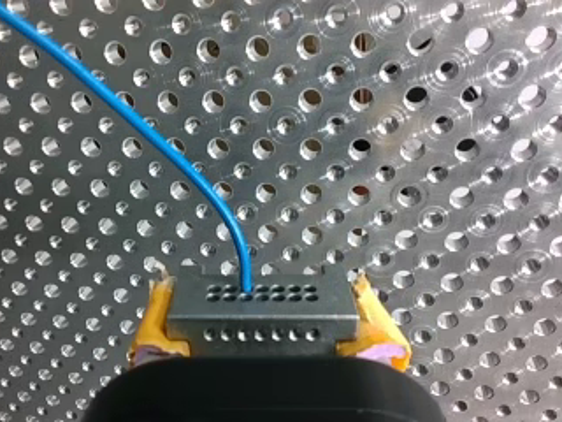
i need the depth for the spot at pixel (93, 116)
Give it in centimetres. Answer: It's about 23.1cm away.
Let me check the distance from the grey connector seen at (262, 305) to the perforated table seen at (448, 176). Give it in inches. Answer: It's about 5.0in.
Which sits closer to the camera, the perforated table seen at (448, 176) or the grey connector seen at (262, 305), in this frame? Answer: I'd say the grey connector.
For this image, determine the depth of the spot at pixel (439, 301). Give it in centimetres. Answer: It's 24.0cm away.
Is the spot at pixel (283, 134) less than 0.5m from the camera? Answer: yes
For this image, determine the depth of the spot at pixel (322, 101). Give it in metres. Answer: About 0.212m from the camera.
